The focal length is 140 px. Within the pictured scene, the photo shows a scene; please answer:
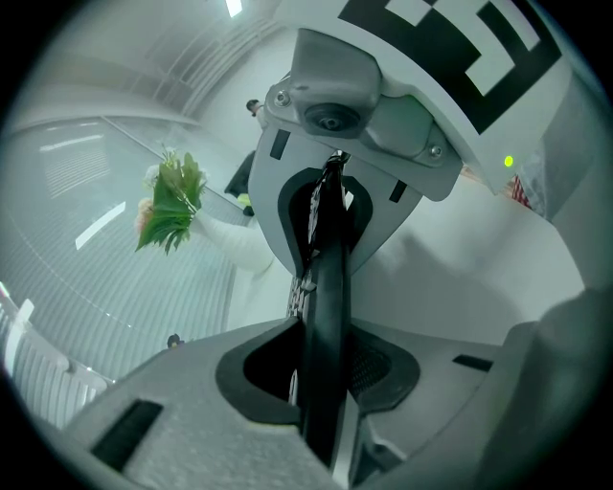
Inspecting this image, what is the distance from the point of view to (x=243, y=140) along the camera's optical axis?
2416 mm

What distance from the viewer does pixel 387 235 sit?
0.10 m

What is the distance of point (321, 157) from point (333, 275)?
0.07 meters

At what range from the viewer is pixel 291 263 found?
4.85 inches

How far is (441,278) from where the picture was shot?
3.90 inches

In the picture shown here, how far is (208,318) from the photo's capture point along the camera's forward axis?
1.247ft

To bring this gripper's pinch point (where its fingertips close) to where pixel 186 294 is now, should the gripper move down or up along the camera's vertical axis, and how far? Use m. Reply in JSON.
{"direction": "down", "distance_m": 0.110}

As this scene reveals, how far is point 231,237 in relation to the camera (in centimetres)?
29.7

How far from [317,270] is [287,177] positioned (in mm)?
63

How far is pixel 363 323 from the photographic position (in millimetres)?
69

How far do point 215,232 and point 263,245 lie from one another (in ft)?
0.38

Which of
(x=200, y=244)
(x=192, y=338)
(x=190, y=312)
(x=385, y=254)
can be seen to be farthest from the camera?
(x=200, y=244)

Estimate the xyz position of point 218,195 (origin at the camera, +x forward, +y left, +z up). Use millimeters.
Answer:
(905, 641, 349)

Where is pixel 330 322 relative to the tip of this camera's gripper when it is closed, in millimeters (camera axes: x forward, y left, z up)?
(-44, -3, 15)

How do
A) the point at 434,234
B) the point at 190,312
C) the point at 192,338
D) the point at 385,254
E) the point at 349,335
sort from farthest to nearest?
1. the point at 190,312
2. the point at 192,338
3. the point at 385,254
4. the point at 434,234
5. the point at 349,335

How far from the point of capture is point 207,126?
2068 millimetres

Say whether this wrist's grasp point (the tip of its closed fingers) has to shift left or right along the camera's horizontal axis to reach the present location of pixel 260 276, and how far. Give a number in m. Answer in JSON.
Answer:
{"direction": "left", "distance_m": 0.139}

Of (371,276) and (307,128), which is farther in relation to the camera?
(371,276)

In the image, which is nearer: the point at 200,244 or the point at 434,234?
the point at 434,234

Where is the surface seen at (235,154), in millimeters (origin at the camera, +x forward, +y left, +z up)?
(2087, 1263, 1547)

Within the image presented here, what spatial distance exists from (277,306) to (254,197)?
0.709 feet

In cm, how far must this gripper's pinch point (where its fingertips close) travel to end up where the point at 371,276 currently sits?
7.8

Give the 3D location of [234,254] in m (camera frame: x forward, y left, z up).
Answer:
(0.309, 0.171, -0.022)

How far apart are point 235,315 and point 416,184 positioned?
1.577ft

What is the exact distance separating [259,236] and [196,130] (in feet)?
9.04

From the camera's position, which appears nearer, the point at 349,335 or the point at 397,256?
the point at 349,335

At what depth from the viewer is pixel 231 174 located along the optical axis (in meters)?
1.33
